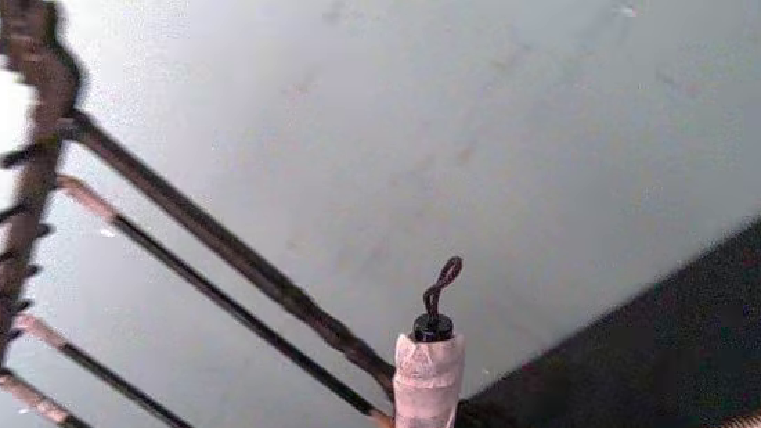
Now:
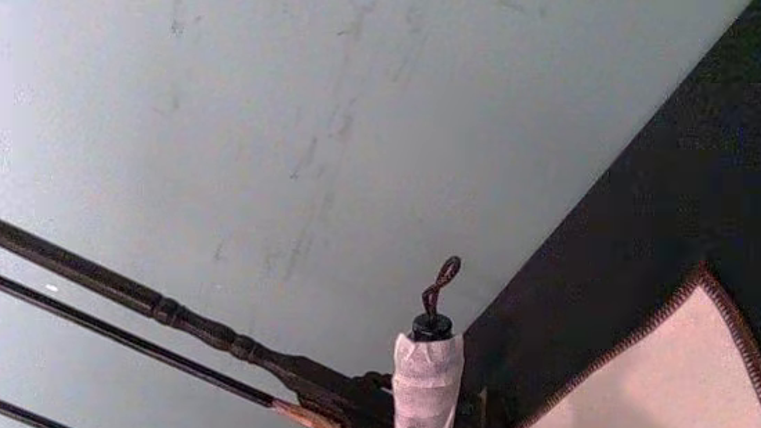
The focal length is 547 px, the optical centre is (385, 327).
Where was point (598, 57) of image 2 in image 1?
[729, 146]
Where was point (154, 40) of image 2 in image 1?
[304, 24]
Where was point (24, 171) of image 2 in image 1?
[120, 115]
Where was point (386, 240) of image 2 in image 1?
[467, 266]
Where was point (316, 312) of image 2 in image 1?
[371, 318]
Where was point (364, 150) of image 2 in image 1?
[476, 177]
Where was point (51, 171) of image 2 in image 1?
[150, 122]
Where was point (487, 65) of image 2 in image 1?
[623, 128]
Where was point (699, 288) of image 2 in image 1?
out of view
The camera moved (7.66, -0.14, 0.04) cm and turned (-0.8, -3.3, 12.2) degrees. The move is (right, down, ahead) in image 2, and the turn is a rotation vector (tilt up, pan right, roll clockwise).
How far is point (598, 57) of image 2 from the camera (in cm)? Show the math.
In image 1: (729, 146)
Lens distortion: small
Without the rotation = (729, 146) rotated by (0.8, 3.3, -12.2) degrees = (727, 55)
Parallax in x = 727 - 598 = 129 px
Pixels from centre = 727 - 385 = 342 px
Depth = (focal length * move right - pixels from centre * move ahead) / parallax = (547 * 7.66 - 342 * 0.04) / 129 = (4190.02 - 13.68) / 129 = 4176.34 / 129 = 32.4 cm
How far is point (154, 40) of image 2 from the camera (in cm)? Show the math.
In image 1: (304, 24)
Lens distortion: small
Without the rotation = (304, 24) rotated by (0.8, 3.3, -12.2) degrees = (273, 38)
Parallax in x = 273 - 154 = 119 px
Pixels from centre = 273 - 385 = -112 px
Depth = (focal length * move right - pixels from centre * move ahead) / parallax = (547 * 7.66 - (-112) * 0.04) / 119 = (4190.02 - (-4.48)) / 119 = 4194.5 / 119 = 35.2 cm
